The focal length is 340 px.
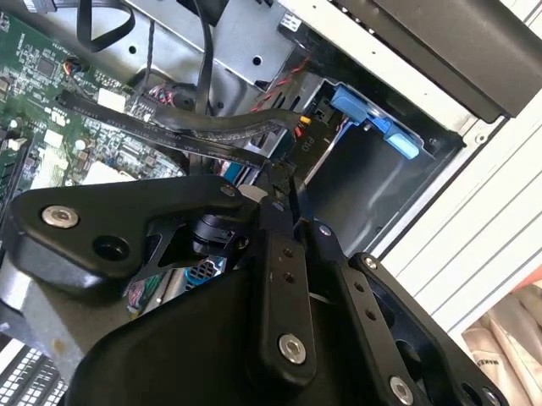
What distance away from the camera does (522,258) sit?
38.1 cm

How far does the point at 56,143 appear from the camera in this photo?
11.22 inches

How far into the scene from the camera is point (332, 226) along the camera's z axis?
0.22 m

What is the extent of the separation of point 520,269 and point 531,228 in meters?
0.06

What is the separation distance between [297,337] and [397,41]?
0.11 m

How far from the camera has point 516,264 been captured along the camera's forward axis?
38.4 cm

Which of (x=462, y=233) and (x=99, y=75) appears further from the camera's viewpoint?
(x=462, y=233)

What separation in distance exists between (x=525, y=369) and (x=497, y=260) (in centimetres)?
33.4

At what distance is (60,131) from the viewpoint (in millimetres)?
281

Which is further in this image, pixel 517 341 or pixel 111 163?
pixel 517 341

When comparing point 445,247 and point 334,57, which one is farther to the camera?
point 445,247

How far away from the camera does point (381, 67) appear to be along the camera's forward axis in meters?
0.13

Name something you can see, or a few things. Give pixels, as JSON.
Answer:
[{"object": "black flat disk wire", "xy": [195, 128]}]

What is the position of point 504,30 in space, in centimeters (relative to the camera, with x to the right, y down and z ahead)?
(9.0, -6.6, 12.7)

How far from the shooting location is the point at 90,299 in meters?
0.07

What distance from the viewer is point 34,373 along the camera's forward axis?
324 millimetres

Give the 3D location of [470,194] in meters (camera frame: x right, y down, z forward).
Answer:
(0.207, -0.009, 0.343)

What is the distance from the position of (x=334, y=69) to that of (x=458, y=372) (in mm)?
122
